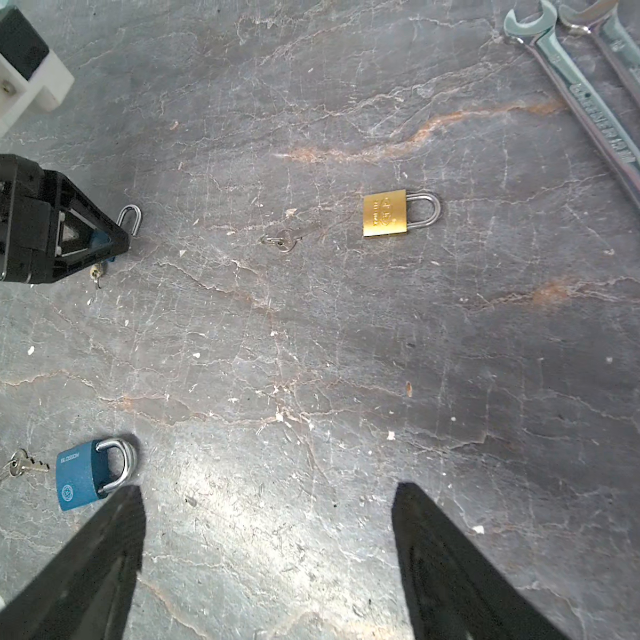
Q: From which side should air be blown at the blue padlock at (84,481) to move it toward the photo's middle, left or right?
A: left
Q: Looking at this photo, which side of the blue padlock at (84,481) holds the brass padlock at (386,221), right or left?
A: right
